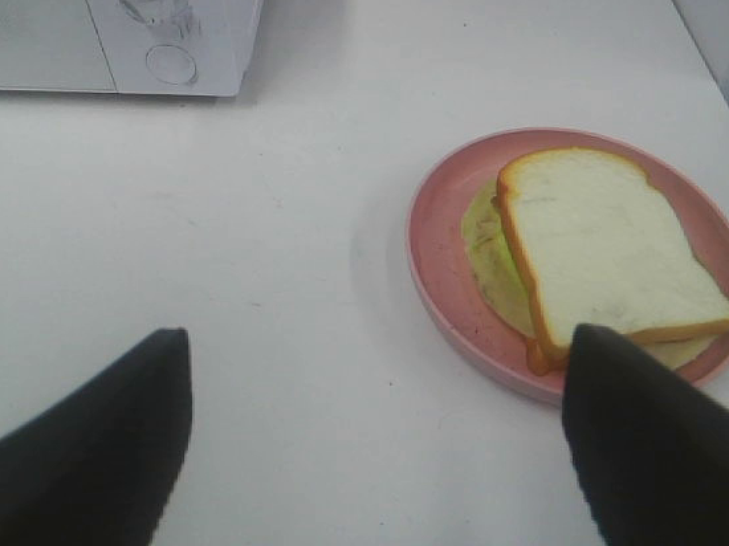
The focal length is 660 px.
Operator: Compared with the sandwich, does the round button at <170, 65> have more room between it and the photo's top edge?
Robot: no
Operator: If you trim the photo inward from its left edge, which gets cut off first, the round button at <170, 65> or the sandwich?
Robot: the round button
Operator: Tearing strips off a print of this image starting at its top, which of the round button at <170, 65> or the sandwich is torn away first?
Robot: the round button
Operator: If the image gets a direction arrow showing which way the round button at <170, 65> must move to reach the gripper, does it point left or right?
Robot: right
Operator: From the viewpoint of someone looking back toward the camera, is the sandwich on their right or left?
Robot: left
